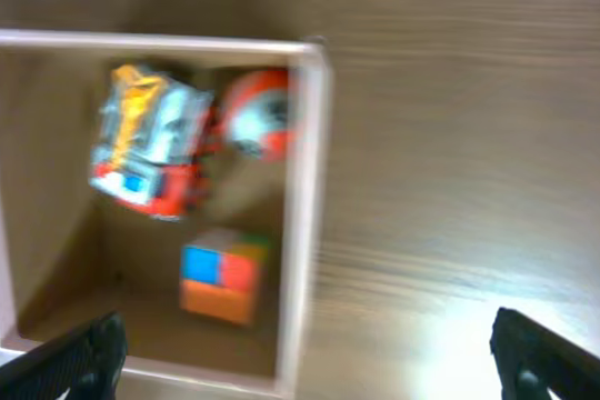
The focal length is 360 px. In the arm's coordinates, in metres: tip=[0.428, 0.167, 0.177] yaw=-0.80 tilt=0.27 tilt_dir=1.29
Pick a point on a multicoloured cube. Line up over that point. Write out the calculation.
Multicoloured cube: at (226, 257)
Spot straight below the gripper: (334, 198)
Gap right in the image ≈ -0.070 m
Gap up in the image ≈ -0.034 m
Image right, in the arm's axes = (cos(yaw), sin(yaw)) = (cos(-0.80), sin(-0.80)) = (0.697, -0.717)
Image up, in the arm's axes = (-sin(yaw), cos(yaw)) = (0.717, 0.697)
Move = gap right × image right + gap up × image up = -0.070 × (0.697, -0.717) + (-0.034) × (0.717, 0.697) = (-0.073, 0.026) m
Target = tip + move = (0.428, 0.167) + (-0.073, 0.026) = (0.355, 0.193) m
Distance to move = √((-0.073)² + 0.026²) = 0.077 m
Already lined up (within 0.02 m)? 0.077 ≥ 0.02, so no
